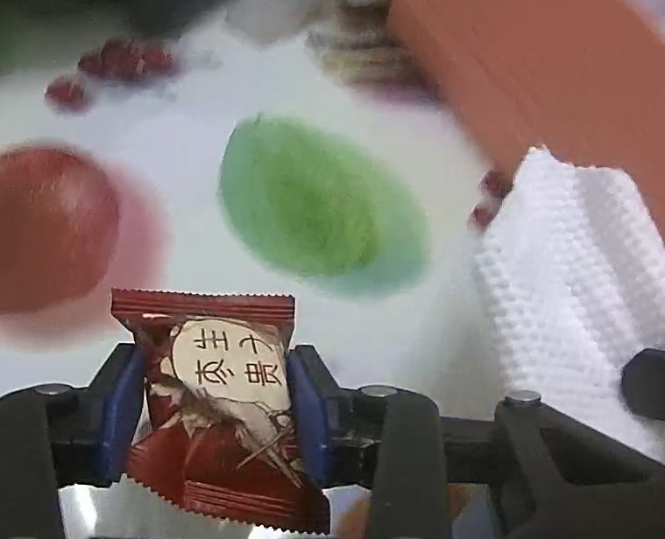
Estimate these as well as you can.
Q: Identify the one closer to the camera: the spot at pixel [516, 309] or the spot at pixel [294, 208].
A: the spot at pixel [516, 309]
Q: Distance from camera: which is greater, the spot at pixel [170, 423] or the spot at pixel [70, 282]?
A: the spot at pixel [70, 282]
Q: Along the viewing direction, how far away is the spot at pixel [550, 159]?
A: 215 millimetres
Q: Depth estimate for the spot at pixel [545, 70], please.
A: 284 millimetres
